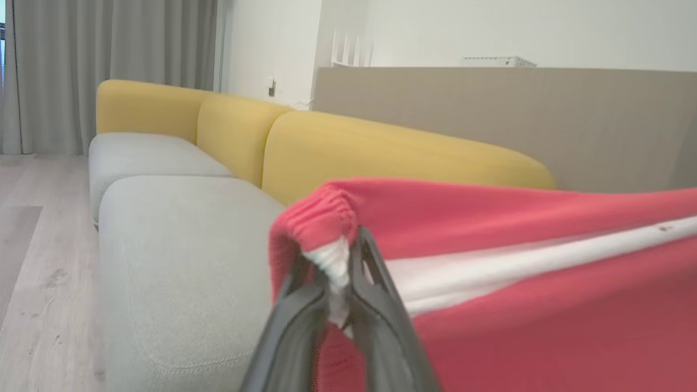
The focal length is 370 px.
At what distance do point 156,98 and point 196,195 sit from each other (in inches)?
61.41

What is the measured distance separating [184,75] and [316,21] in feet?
6.151

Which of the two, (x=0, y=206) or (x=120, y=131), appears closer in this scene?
(x=0, y=206)

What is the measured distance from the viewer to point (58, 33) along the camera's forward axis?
265.1cm

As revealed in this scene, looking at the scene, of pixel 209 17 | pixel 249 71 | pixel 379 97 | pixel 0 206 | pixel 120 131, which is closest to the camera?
pixel 379 97

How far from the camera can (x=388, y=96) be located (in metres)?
1.429

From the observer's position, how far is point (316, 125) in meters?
1.330

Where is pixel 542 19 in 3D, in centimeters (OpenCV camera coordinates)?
(62.4, -56.9, 121.8)

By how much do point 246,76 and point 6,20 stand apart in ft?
5.687

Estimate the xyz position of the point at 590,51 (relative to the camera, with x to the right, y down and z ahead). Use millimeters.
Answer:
(706, -423, 1102)

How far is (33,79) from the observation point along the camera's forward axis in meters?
2.628

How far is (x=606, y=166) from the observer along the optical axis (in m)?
0.834

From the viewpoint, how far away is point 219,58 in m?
3.187

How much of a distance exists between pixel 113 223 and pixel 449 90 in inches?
41.91

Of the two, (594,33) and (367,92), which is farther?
(367,92)

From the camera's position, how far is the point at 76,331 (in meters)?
0.977

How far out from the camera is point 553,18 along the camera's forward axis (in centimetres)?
119.1

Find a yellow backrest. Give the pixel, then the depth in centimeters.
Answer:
(382,153), 100.4 centimeters
